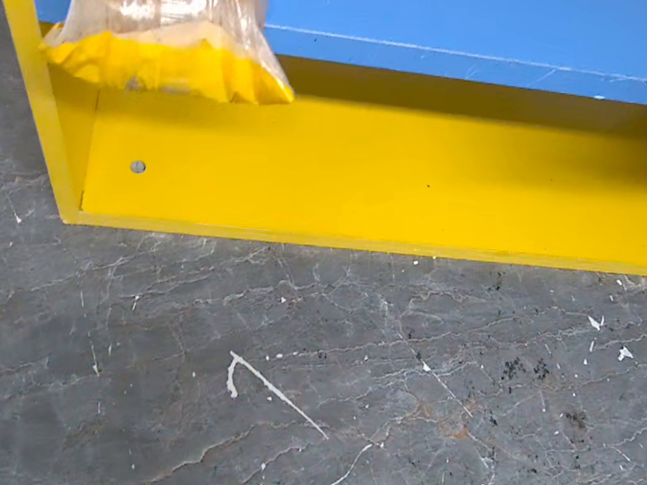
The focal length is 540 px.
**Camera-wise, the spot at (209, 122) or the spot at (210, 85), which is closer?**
the spot at (210, 85)

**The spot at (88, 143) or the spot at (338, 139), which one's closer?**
the spot at (88, 143)

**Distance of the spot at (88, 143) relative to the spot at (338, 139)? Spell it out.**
seventeen centimetres

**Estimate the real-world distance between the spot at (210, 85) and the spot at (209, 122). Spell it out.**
nineteen centimetres

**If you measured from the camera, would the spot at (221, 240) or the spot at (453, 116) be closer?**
the spot at (221, 240)

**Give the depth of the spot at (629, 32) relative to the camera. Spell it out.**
twenty-eight centimetres

